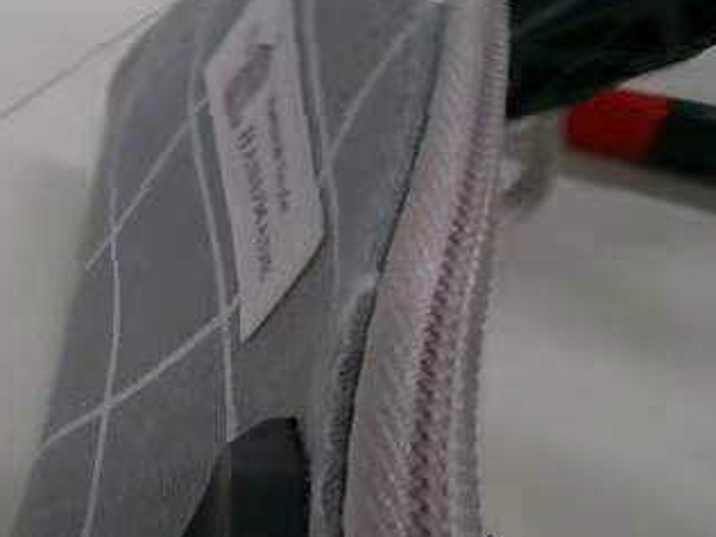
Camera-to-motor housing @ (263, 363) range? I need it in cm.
I can't see the motor housing here.
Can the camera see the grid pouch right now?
Yes.
